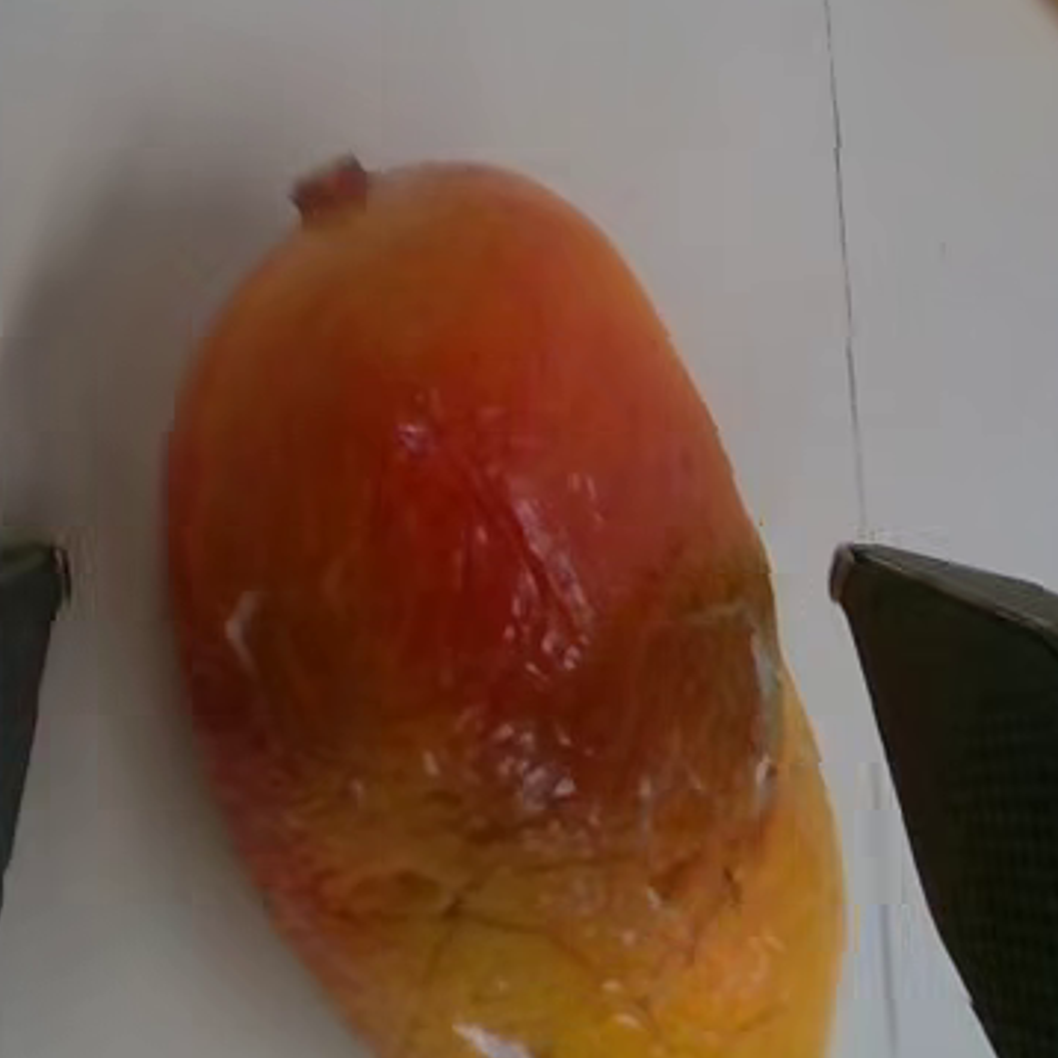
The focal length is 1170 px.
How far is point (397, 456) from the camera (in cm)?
7.8
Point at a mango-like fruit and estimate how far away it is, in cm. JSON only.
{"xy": [500, 657], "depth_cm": 8.1}
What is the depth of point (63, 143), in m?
0.108
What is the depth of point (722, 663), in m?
0.093
